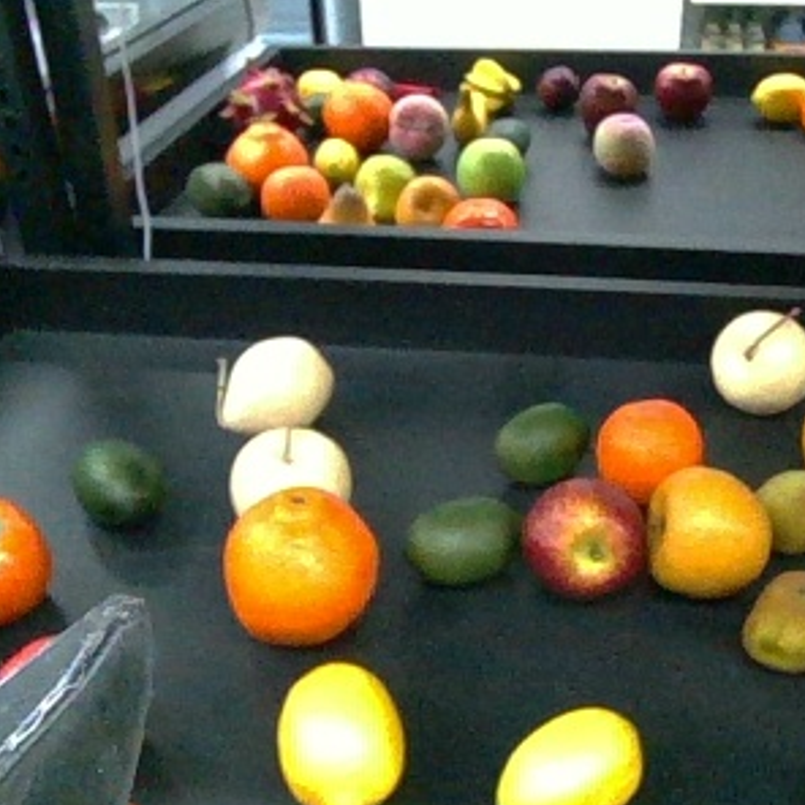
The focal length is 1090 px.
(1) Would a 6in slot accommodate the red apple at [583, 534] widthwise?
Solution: Yes.
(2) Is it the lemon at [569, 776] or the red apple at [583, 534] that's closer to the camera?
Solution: the lemon
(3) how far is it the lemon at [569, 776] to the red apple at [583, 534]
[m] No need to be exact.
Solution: They're about 0.18m apart.
